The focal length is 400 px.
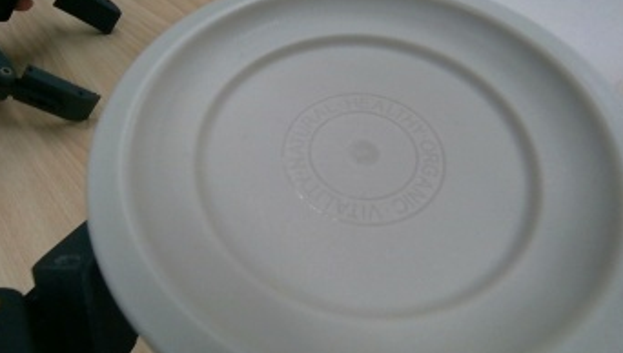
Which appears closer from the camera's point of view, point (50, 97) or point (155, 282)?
point (155, 282)

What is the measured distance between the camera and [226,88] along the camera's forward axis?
0.08 meters

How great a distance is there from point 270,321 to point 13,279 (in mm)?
187

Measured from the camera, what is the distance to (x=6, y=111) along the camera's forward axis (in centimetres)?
25.4

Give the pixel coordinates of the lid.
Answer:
(376, 184)

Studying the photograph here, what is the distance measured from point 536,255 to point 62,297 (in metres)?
0.08

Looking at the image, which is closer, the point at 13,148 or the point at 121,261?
the point at 121,261

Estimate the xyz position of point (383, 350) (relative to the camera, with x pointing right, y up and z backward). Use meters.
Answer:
(0.011, -0.026, -0.058)

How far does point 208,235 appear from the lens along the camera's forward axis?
6.8 cm

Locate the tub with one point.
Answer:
(558, 13)

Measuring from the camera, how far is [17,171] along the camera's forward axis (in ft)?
0.74

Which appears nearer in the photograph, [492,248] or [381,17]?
[492,248]

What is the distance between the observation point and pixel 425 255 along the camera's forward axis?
70 millimetres

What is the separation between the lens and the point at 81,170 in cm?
22.5

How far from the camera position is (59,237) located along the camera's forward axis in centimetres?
19.9

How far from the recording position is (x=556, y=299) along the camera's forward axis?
63mm

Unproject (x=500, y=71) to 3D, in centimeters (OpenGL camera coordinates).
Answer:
(4.1, 2.3, -8.6)

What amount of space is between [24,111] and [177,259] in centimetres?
25.9
